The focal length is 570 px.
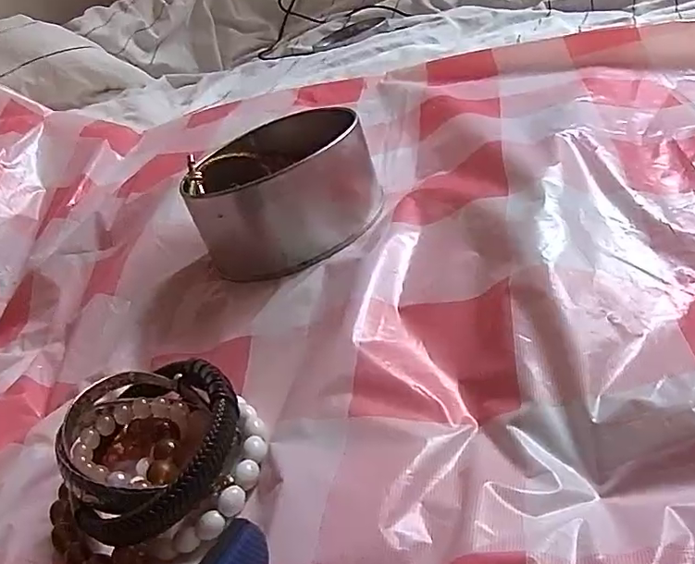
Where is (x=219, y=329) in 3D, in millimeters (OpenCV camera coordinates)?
(-58, 20, 251)

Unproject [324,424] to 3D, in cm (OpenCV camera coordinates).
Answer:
(-0.8, 4.4, 17.4)

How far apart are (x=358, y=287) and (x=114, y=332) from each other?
5.74 inches

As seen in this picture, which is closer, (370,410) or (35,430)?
(370,410)

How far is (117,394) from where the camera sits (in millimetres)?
206

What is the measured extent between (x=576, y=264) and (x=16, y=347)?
0.341 metres

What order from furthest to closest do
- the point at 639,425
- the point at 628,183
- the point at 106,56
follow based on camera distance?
the point at 106,56 → the point at 628,183 → the point at 639,425

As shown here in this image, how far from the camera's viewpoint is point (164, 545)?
0.156 metres

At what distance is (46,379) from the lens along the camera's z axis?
0.921 ft

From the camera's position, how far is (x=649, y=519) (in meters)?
0.114

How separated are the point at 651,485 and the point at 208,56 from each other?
2.800ft

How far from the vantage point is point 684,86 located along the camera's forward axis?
309 millimetres

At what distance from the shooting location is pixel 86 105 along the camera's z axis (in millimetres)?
615

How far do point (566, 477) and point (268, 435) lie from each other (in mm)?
99

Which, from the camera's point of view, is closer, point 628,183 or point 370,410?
point 370,410

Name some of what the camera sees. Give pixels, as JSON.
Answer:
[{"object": "dark braided band", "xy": [193, 498]}]

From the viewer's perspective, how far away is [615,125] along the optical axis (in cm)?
27.5

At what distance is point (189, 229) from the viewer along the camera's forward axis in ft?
1.113
